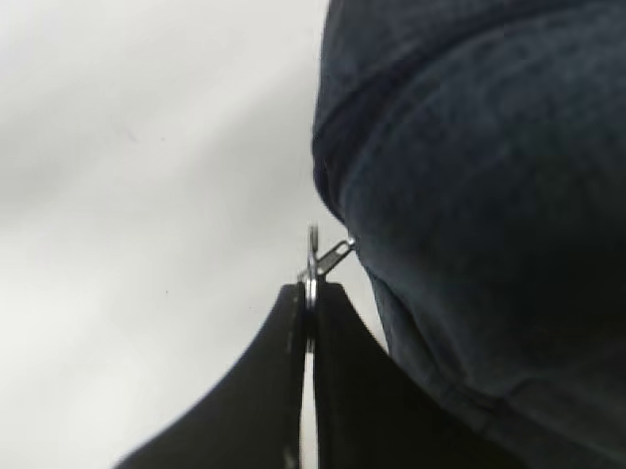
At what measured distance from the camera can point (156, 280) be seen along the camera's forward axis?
257mm

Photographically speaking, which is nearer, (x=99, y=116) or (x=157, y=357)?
(x=157, y=357)

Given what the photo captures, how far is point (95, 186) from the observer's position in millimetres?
298

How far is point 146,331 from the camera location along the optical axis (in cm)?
24.3

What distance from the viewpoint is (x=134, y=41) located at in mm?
365

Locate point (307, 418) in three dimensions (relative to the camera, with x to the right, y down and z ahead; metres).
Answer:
(-0.002, 0.078, 0.210)

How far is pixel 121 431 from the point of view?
0.221 metres

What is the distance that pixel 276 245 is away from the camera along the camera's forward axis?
253 millimetres

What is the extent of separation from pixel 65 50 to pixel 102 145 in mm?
121

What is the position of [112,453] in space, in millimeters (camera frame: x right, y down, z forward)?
(-87, 95, 217)

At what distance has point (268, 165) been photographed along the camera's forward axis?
28.1cm

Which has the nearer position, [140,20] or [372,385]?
[372,385]

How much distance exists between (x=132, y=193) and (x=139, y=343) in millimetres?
94

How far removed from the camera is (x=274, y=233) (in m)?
0.258

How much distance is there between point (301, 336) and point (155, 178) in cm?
22.2

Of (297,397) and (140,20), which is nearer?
(297,397)

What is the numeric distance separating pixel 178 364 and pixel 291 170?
118 millimetres

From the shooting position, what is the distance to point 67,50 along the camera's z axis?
0.377 m

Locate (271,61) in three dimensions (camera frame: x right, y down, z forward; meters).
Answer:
(-0.028, -0.117, 0.325)

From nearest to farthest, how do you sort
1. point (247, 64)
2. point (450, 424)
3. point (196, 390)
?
point (450, 424), point (196, 390), point (247, 64)

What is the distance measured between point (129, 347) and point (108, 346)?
0.011 meters

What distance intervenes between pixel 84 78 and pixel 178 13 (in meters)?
0.086

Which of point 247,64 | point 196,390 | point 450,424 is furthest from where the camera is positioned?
point 247,64
